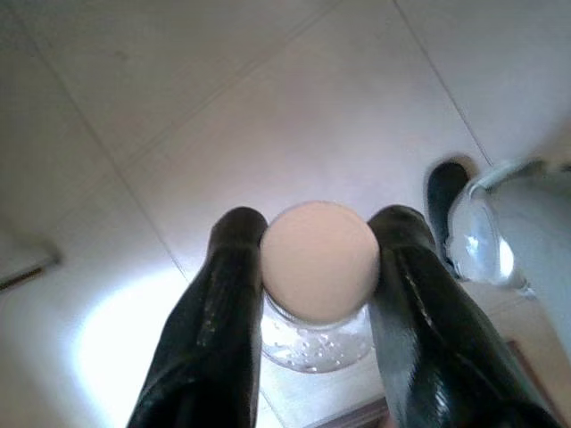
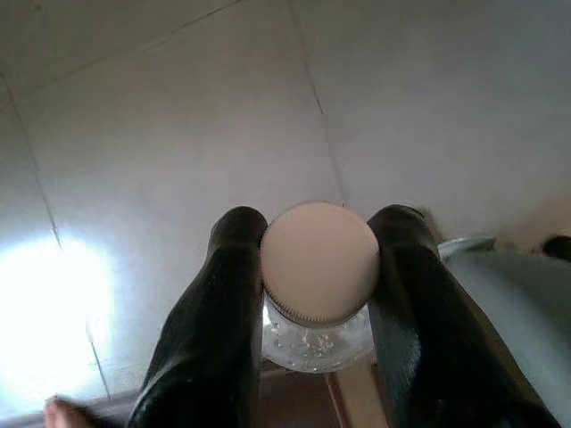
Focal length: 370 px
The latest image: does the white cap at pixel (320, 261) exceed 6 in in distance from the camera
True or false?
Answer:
False
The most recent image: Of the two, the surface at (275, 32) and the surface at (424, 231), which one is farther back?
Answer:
The surface at (275, 32)
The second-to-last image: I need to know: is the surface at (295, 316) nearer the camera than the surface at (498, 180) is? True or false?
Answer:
True
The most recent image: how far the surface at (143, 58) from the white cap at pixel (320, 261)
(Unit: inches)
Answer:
29.2 in
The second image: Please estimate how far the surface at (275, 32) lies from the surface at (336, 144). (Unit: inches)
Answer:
8.7 in
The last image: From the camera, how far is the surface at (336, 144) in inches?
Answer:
25.0 in
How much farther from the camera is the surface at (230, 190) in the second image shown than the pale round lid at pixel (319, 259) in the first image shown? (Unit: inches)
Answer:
23.2 in
